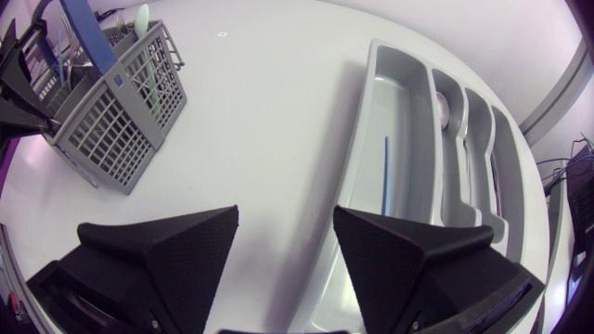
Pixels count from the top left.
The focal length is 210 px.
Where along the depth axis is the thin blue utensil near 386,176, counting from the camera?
20.6 centimetres
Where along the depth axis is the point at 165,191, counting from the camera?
18.8 centimetres
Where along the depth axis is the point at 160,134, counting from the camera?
20.4 centimetres
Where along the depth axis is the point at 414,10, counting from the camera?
38.2 centimetres
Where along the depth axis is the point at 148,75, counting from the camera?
16.4 centimetres
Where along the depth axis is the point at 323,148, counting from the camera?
22.2 centimetres
